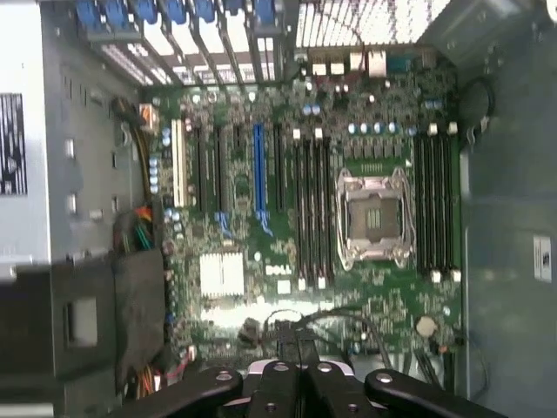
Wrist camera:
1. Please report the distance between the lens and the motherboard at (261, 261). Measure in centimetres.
Approx. 35.8 cm.
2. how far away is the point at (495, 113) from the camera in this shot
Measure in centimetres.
Approx. 29.6 cm.
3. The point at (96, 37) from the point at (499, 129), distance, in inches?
Approx. 13.1 in.
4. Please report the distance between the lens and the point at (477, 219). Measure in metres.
Approx. 0.331 m.
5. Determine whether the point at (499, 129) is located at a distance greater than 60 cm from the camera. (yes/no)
No.
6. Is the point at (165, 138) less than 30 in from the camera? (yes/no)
Yes.
